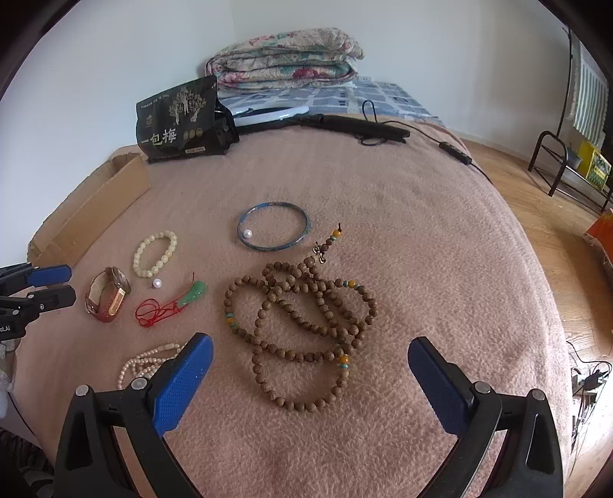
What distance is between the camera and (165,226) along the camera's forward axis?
24.4cm

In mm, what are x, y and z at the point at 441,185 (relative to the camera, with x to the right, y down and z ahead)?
(176, -107, 263)

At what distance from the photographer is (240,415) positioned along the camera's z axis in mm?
123

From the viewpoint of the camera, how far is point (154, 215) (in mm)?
263

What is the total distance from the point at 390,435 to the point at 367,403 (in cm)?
2.7

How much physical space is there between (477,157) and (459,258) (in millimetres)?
1437

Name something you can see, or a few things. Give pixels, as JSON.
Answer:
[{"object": "long brown bead necklace", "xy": [303, 322]}]

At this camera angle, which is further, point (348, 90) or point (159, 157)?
point (348, 90)

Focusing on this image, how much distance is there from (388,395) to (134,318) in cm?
21.6

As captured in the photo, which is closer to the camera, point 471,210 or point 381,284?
point 381,284

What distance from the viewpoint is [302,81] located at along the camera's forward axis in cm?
84.7

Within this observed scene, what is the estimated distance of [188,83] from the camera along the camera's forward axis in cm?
28.0

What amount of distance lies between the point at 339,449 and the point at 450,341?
0.105 m

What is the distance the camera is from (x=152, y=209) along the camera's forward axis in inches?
10.75

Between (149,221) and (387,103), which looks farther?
(387,103)

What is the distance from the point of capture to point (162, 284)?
0.191 m

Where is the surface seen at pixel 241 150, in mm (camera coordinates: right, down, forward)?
(-117, -203, 364)

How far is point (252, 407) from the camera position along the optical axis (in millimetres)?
127
